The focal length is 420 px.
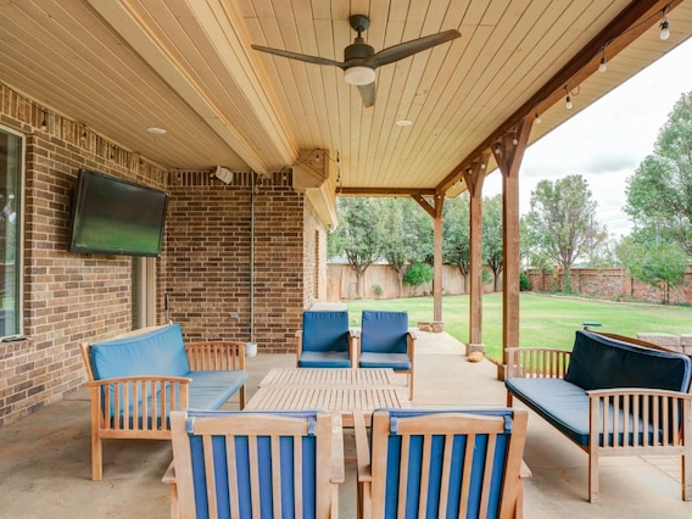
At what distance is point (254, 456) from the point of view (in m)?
1.47

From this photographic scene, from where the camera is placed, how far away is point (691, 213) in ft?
39.9

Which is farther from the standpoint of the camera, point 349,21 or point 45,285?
point 45,285

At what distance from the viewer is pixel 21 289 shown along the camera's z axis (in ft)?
12.4

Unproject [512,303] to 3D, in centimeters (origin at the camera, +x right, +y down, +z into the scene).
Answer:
(187, 50, 471)

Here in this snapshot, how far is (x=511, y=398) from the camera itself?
11.5 ft

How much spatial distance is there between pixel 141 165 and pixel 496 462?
5.78 metres

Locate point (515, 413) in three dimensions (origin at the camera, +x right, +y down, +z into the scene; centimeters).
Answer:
(61, 55, 149)

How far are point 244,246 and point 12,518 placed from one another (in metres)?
4.58

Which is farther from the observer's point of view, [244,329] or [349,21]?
[244,329]

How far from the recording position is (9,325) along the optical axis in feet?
12.1

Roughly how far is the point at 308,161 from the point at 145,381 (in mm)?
4063

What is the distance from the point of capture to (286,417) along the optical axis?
146cm

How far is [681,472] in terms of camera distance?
7.89ft

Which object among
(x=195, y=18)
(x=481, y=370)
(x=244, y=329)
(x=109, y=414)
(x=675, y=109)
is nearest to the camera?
(x=195, y=18)

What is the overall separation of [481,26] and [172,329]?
11.1ft

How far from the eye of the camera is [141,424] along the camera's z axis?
2683 mm

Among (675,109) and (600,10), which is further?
(675,109)

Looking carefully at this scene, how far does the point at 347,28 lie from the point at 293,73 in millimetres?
860

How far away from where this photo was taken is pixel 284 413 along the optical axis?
1.47m

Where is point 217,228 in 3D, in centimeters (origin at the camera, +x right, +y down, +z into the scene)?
(-197, -48, 655)

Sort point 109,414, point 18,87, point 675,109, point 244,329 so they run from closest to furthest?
point 109,414, point 18,87, point 244,329, point 675,109

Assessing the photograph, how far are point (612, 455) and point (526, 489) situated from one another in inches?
20.3
